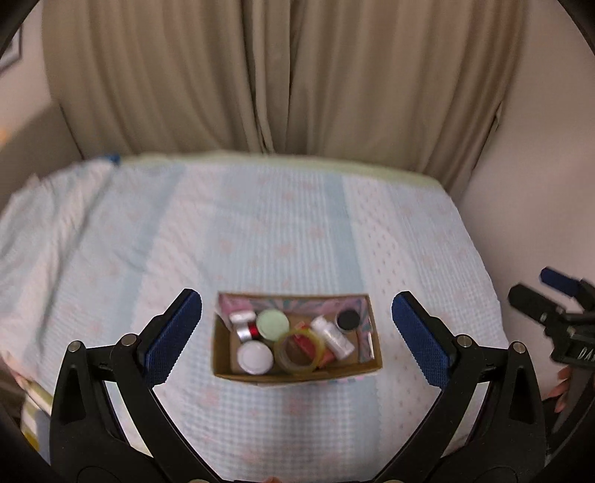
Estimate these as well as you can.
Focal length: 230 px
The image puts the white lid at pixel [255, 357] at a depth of 39.6 cm.
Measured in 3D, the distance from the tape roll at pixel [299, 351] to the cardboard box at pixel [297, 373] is 5.6 cm.
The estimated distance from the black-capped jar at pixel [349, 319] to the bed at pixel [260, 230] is 34.4 cm.
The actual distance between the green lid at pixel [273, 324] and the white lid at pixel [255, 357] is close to 8.4 cm.
